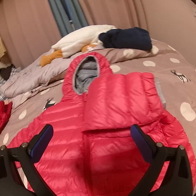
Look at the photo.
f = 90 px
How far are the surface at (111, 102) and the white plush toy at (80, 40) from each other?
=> 529 millimetres
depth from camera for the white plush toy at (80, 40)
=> 514 millimetres
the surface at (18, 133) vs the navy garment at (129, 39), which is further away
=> the navy garment at (129, 39)
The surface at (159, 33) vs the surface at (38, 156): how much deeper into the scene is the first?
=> 699 millimetres
